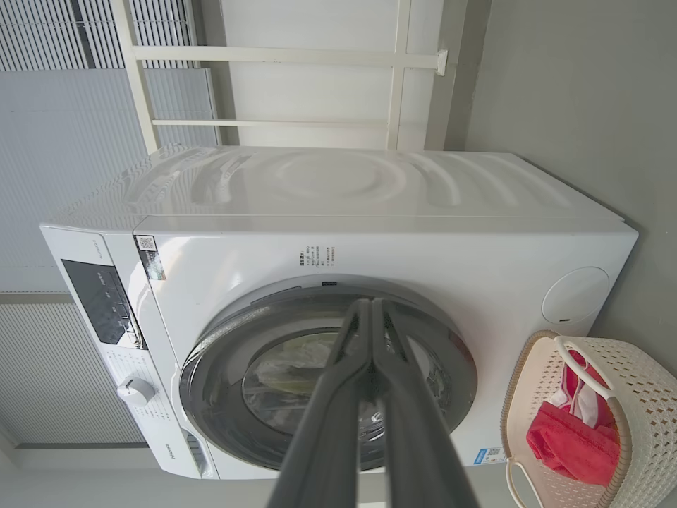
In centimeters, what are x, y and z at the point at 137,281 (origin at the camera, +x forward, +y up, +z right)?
(46.5, -3.5, -26.0)

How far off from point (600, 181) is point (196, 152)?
0.710 m

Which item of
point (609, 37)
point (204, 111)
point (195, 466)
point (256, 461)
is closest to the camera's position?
point (609, 37)

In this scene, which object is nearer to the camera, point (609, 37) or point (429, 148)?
point (609, 37)

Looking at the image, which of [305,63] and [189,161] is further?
[305,63]

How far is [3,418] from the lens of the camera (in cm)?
178.9

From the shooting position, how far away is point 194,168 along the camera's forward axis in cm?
61.3

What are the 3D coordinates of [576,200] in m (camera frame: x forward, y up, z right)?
(0.504, 0.082, 0.365)

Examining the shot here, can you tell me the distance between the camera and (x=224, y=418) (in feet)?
1.834

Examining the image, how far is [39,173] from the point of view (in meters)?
1.174

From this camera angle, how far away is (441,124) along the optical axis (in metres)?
1.019

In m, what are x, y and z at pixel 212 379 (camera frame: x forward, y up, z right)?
(0.503, -0.178, -0.177)

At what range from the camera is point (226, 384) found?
0.529 m

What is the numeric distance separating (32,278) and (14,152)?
506 mm

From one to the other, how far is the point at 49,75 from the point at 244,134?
0.587 m

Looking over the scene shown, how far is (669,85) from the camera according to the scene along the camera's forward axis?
383mm

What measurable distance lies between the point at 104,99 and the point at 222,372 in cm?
101.2

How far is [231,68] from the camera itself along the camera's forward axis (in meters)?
1.020

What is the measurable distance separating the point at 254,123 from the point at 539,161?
31.92 inches

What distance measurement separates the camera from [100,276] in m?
0.471

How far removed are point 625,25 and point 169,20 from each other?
1.068 metres

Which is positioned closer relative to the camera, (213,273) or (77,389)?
(213,273)

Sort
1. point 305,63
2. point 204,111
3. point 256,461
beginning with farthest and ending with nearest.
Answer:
1. point 204,111
2. point 305,63
3. point 256,461
